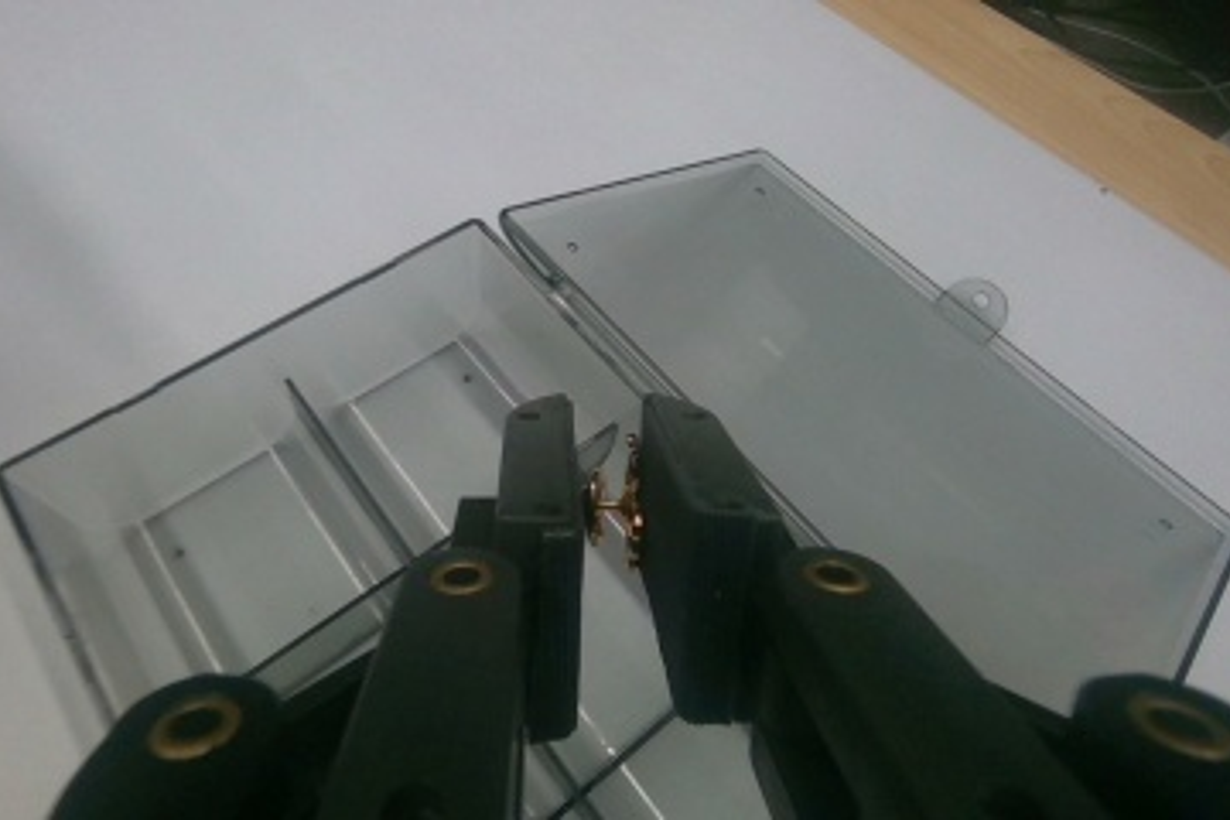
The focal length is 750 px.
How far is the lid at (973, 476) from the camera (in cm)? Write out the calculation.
Real span: about 20.6 cm
Edge pixels: (657, 174), (1179, 672)
Span in pixels = sqrt((1179 - 657)^2 + (672 - 174)^2) = 721 px
Distance = focal length * real span / span in pixels = 750 * 20.6 / 721 = 21.4 cm
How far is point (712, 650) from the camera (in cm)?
7.7
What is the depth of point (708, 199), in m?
0.260
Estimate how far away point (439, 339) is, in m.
0.217
